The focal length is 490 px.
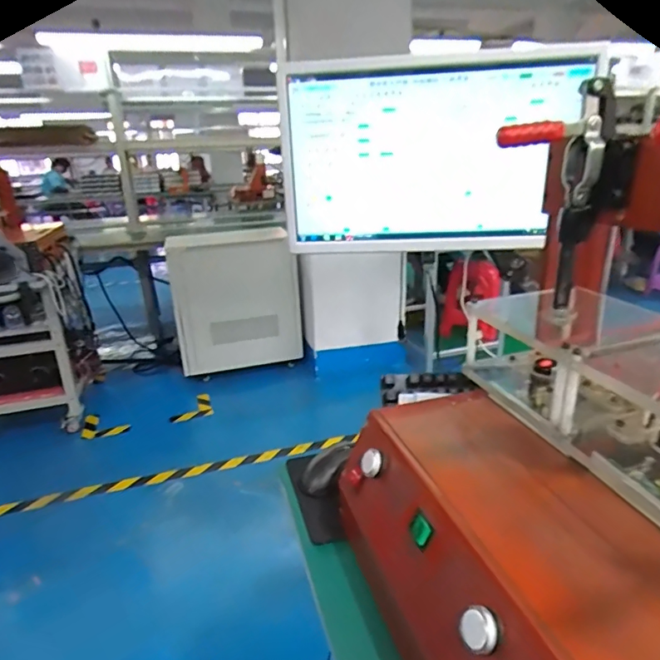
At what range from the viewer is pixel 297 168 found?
0.672 metres

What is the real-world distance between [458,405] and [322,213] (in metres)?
0.339

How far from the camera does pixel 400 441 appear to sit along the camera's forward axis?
507 millimetres

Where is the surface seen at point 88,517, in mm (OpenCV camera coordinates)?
(-855, 664, 1718)

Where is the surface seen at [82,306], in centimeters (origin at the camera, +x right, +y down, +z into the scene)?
(-125.3, -12.0, 245.9)

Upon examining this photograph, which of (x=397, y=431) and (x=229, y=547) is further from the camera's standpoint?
(x=229, y=547)

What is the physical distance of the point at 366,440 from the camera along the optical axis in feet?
1.781

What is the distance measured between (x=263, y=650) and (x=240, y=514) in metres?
0.490

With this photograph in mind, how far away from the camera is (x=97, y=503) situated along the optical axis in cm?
179.5

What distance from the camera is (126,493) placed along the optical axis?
1835mm

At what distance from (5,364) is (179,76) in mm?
1531

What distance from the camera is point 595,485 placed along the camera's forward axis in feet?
1.408

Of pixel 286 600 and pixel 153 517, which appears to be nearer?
pixel 286 600

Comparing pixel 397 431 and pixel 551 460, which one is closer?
pixel 551 460

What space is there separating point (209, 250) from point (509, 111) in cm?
212.1

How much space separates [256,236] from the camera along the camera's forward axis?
2603mm

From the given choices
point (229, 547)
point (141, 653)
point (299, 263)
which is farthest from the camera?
point (299, 263)

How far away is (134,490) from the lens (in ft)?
6.056

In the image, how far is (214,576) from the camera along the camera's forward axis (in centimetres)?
154.0

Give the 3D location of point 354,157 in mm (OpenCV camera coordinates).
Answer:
(34, -240, 675)

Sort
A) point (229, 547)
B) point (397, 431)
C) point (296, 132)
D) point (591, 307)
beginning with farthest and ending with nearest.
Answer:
point (229, 547) → point (296, 132) → point (591, 307) → point (397, 431)

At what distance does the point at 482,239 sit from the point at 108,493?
171.2cm

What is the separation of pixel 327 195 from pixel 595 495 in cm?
49.6
